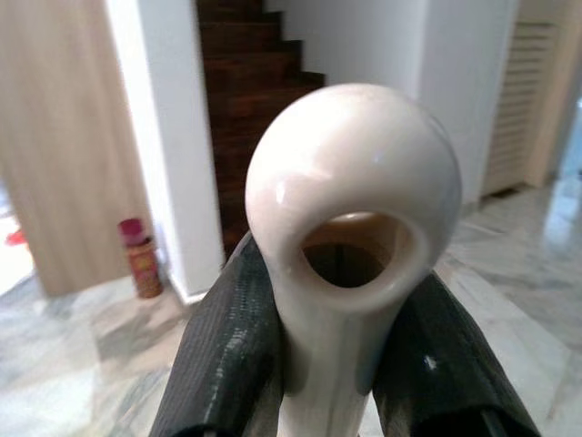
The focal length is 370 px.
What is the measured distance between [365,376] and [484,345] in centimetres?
2.2

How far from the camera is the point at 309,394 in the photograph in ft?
0.245

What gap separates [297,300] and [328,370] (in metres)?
0.018

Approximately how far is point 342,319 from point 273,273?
0.013 m

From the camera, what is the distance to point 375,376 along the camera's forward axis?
2.94 inches

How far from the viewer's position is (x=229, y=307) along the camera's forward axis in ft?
0.203

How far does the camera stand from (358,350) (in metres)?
0.064

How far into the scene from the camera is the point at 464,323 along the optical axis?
0.217ft

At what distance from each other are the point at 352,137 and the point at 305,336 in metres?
0.034

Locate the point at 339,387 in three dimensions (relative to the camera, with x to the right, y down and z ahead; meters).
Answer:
(0.008, 0.033, 0.072)

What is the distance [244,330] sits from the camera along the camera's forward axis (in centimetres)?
5.9

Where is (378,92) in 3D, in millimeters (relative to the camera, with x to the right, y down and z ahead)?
(14, -21, 62)

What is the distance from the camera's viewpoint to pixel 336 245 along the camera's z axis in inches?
2.49

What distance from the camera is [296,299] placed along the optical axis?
0.058 metres

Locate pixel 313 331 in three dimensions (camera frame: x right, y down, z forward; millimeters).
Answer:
(3, 19, 61)

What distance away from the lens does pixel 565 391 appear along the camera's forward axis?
0.977m
